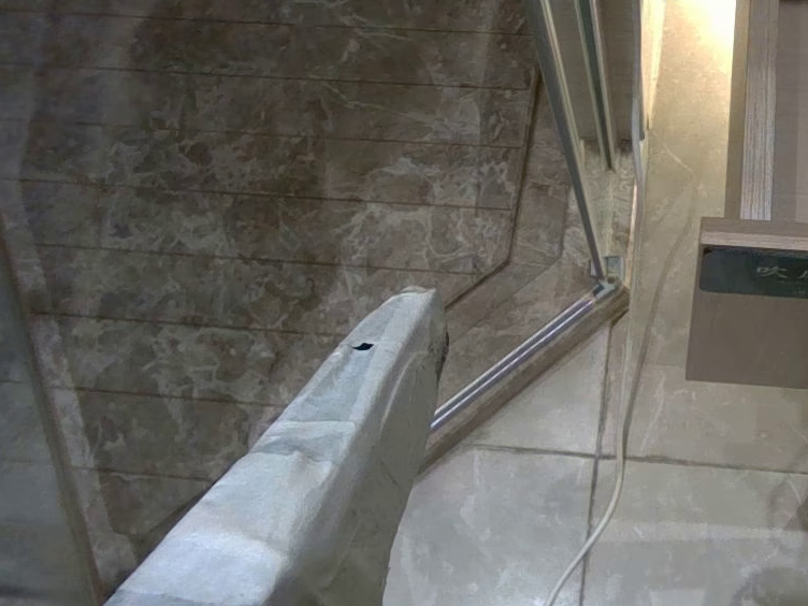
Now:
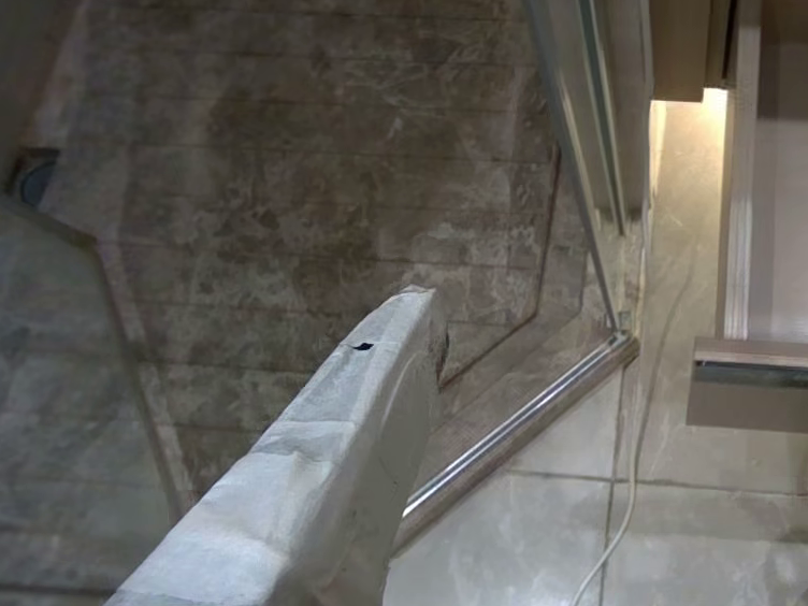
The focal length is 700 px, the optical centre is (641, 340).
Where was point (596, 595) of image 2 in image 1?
[576, 593]
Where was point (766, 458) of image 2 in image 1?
[778, 430]
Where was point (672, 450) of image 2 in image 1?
[667, 421]
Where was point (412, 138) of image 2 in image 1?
[368, 62]
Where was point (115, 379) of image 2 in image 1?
[7, 336]
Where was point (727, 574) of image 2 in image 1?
[733, 568]
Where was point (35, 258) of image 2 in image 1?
out of view
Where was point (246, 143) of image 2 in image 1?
[176, 67]
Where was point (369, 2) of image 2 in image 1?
out of view
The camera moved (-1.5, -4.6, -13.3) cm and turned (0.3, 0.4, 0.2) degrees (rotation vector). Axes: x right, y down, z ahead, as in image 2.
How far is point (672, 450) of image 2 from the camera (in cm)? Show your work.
Match in image 1: (667, 421)
Lens distortion: small
Without the rotation = (667, 421) rotated by (-0.3, -0.4, -0.2) degrees = (662, 425)
Disparity in y = 425 - 450 = -25 px
Pixels from centre = 425 - 340 = 85 px
Depth = (focal length × move down - pixels from centre × move ahead) / disparity = (700 × (-4.6) - 85 × (-13.3)) / (-25) = (-3220 - (-1130.5)) / (-25) = -2089.5 / (-25) = 83.6 cm
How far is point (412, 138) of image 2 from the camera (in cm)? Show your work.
Match in image 1: (368, 62)
Lens distortion: small
Without the rotation = (368, 62) rotated by (-0.3, -0.4, -0.2) degrees = (362, 66)
Disparity in y = 66 - 138 = -72 px
Pixels from centre = 66 - 340 = -274 px
Depth = (focal length × move down - pixels from centre × move ahead) / disparity = (700 × (-4.6) - (-274) × (-13.3)) / (-72) = (-3220 - 3644.2) / (-72) = -6864.2 / (-72) = 95.3 cm
